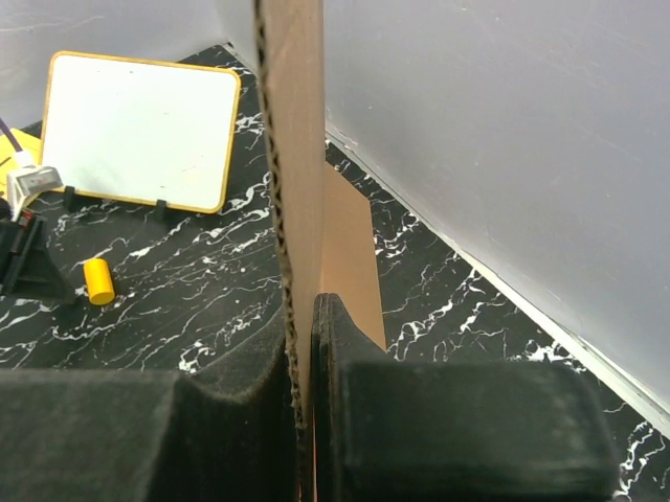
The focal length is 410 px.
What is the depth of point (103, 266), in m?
0.56
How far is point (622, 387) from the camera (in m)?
0.49
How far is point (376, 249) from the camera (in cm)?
59.9
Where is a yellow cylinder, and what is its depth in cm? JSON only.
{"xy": [96, 269], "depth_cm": 55.1}
